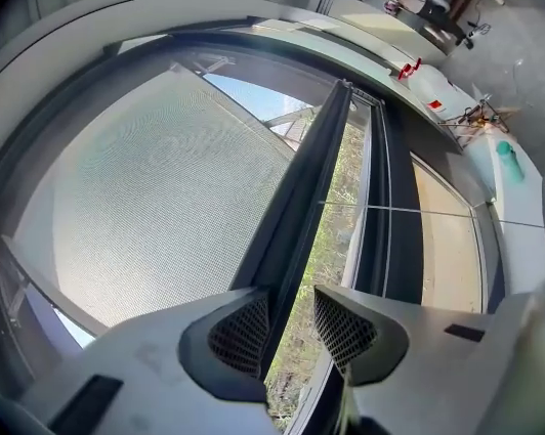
- the depth at the point at (323, 336)? I need it in cm.
- About 8.6 centimetres.
- does the camera sit more than 16 centimetres from the point at (164, 117)
Return a boolean.
- True
- Which one is more in the foreground, the point at (248, 88) or the point at (274, 71)?
- The point at (274, 71).
